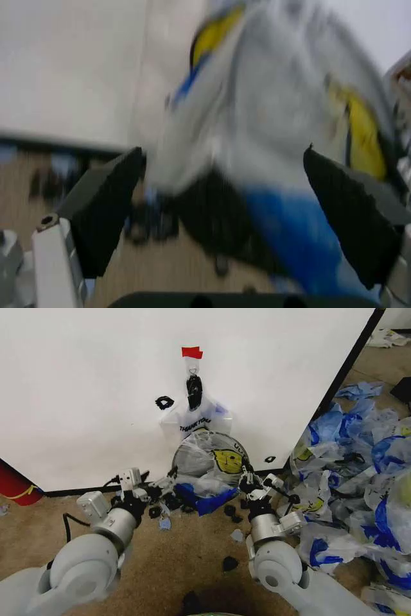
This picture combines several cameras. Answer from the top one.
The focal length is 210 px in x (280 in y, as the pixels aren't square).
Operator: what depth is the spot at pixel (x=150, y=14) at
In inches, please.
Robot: 12.7in.
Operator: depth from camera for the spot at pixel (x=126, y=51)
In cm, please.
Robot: 38.8cm.
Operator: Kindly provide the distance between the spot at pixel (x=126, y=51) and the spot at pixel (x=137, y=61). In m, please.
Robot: 0.024m.
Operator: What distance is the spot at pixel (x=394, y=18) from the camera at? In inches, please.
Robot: 17.6in.
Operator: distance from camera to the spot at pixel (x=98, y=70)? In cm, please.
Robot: 40.6cm.
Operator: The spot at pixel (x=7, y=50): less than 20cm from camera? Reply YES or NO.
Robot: NO.
